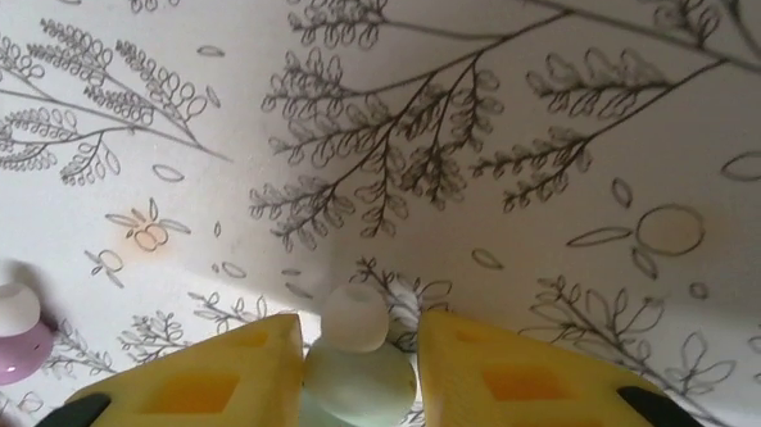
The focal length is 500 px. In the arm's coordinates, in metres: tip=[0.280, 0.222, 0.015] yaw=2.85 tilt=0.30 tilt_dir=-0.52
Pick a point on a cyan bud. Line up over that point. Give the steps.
Cyan bud: pixel (361, 382)
Going straight down, the gripper lands at: (360, 335)
Gap right in the image ≈ 0.001 m
Gap up in the image ≈ -0.007 m
Image right, in the arm's axes = (cos(yaw), sin(yaw)) = (cos(2.85), sin(2.85)) = (-0.958, 0.287)
Image up, in the arm's axes = (-sin(yaw), cos(yaw)) = (-0.287, -0.958)
Move = gap right * image right + gap up * image up = 0.001 * (-0.958, 0.287) + (-0.007) * (-0.287, -0.958) = (0.001, 0.007) m
Target = tip + move = (0.280, 0.222) + (0.001, 0.007) = (0.281, 0.229) m
Length of the move = sqrt(0.001^2 + 0.007^2) = 0.007 m
Lined up to begin with (within 0.02 m)? 0.007 < 0.02, so yes
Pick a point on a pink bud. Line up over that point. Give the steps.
Pink bud: pixel (4, 341)
Going straight down, the gripper lands at: (360, 335)
Gap right in the image ≈ -0.085 m
Gap up in the image ≈ -0.017 m
Image right, in the arm's axes = (cos(yaw), sin(yaw)) = (cos(2.85), sin(2.85)) = (-0.958, 0.287)
Image up, in the arm's axes = (-sin(yaw), cos(yaw)) = (-0.287, -0.958)
Move = gap right * image right + gap up * image up = -0.085 * (-0.958, 0.287) + (-0.017) * (-0.287, -0.958) = (0.086, -0.008) m
Target = tip + move = (0.280, 0.222) + (0.086, -0.008) = (0.366, 0.214) m
Length of the move = sqrt(0.086^2 + (-0.008)^2) = 0.086 m
Lined up to begin with (within 0.02 m)? 0.086 >= 0.02, so no
